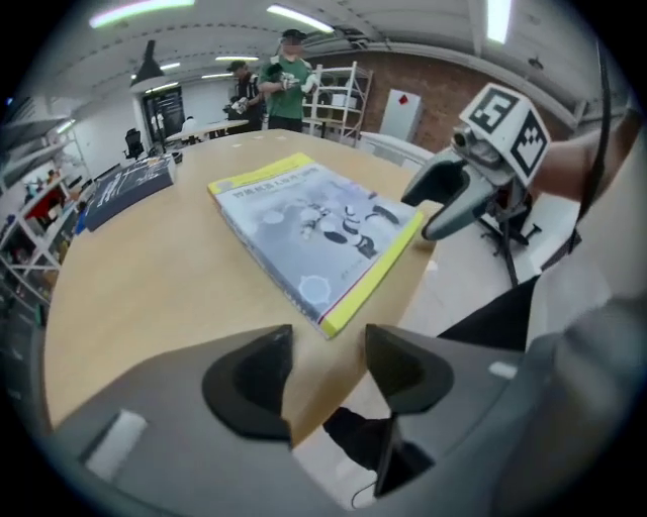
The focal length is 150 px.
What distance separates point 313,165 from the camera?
0.832ft

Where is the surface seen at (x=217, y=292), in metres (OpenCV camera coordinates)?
(-0.092, 0.034, 0.115)

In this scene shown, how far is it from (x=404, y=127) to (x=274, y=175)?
2866 mm

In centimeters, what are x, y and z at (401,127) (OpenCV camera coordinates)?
(125.2, -203.9, 191.2)

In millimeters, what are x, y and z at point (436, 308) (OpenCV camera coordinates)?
(811, 406, 934)

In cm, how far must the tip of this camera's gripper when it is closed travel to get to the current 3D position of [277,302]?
4.8

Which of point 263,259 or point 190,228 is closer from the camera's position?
point 263,259

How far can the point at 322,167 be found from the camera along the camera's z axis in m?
0.253

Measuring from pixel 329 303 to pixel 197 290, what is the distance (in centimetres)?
11.7

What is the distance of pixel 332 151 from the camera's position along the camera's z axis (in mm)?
445

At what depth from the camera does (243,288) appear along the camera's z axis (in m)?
0.121

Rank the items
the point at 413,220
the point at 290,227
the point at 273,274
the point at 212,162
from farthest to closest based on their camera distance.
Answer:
the point at 212,162 → the point at 413,220 → the point at 290,227 → the point at 273,274

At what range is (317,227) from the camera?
153mm

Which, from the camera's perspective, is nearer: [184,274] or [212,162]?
[184,274]

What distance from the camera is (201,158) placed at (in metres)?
0.344

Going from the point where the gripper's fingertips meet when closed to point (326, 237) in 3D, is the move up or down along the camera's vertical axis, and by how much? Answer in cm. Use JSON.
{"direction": "up", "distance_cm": 6.8}

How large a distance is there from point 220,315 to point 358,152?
1.979 ft

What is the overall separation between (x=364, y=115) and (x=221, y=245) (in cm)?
402.8

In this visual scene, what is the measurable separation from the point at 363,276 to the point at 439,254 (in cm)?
158.8

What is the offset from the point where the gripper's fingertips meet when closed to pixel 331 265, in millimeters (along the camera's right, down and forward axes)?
(-3, -43, 17)

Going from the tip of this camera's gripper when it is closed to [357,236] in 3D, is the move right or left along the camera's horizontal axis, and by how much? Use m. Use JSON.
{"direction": "right", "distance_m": 0.025}

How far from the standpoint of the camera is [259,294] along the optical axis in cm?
11.9

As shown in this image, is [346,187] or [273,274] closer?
[273,274]

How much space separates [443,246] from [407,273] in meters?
1.684

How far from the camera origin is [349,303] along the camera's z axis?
109 mm

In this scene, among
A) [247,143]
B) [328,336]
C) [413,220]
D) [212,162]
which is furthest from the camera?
[247,143]

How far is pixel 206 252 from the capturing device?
0.455ft
